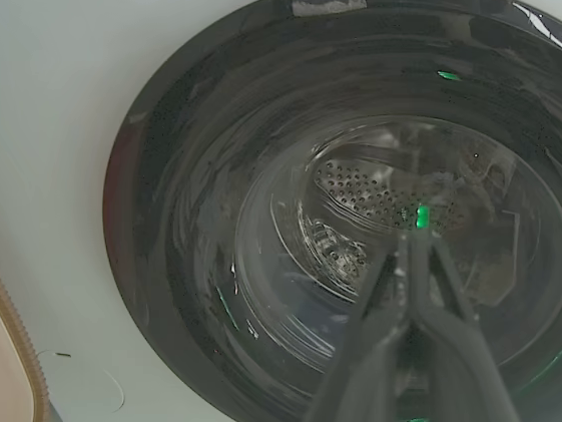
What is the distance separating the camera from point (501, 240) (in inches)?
16.69

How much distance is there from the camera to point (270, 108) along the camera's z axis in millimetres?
380

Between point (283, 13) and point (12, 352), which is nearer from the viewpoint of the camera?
point (283, 13)

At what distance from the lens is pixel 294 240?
0.510m

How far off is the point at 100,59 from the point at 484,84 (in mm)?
301

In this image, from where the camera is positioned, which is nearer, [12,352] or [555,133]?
[555,133]

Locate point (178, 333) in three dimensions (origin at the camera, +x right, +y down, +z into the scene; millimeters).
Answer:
(-96, 119, 524)

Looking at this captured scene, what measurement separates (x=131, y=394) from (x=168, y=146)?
1.208ft

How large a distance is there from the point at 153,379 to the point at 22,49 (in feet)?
1.207

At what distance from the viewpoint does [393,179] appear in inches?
17.17

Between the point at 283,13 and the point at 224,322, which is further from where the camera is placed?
the point at 224,322

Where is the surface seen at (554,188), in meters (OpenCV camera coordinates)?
(0.206, -0.018, 0.342)

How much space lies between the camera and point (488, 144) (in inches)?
13.85

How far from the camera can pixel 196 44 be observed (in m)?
0.379

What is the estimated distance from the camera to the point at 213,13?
38.5 cm

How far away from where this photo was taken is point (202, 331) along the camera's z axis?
522mm

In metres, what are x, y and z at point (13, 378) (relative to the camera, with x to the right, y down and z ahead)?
(-0.244, 0.157, 0.533)

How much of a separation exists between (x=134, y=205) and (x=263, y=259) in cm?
12.8

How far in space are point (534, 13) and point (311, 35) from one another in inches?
5.95

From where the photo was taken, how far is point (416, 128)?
0.369 meters

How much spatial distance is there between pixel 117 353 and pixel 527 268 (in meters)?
0.460
